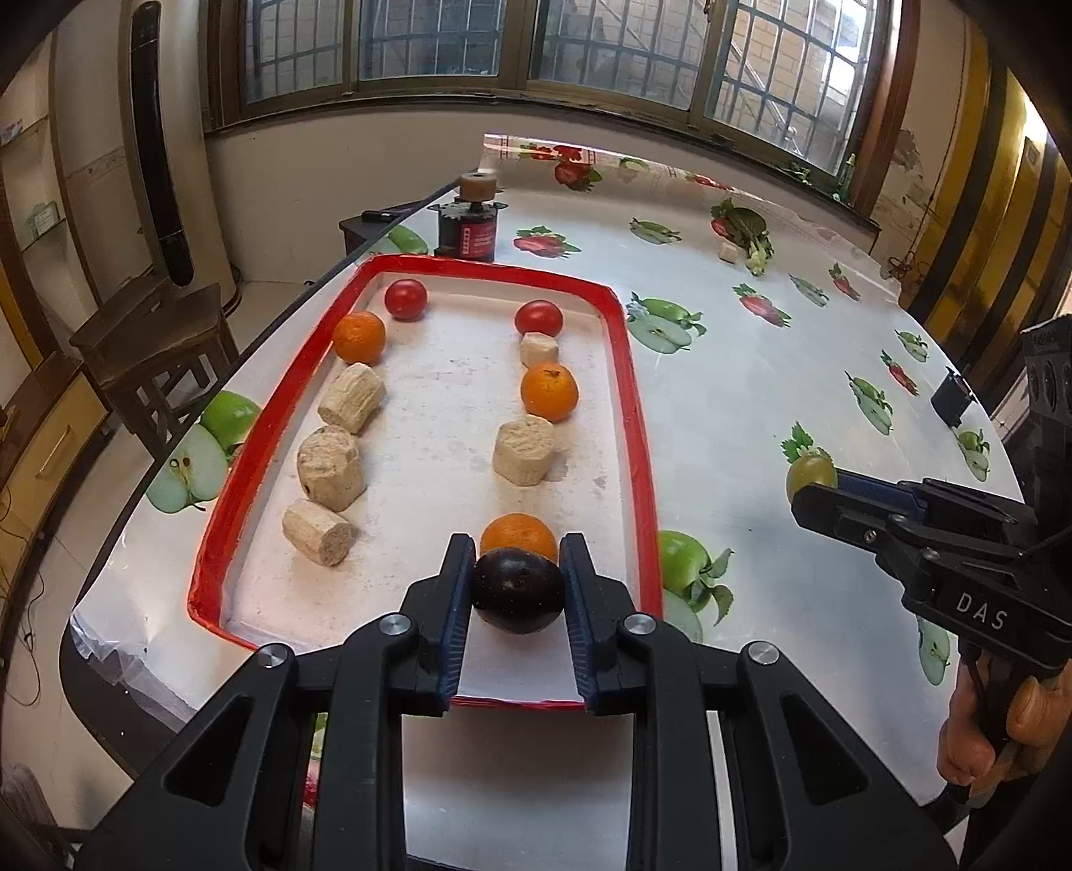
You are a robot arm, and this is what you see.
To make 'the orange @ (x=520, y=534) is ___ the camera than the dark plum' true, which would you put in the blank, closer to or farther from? farther from
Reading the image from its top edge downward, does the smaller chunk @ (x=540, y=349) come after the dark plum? no
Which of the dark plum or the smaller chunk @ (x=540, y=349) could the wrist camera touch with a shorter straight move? the dark plum
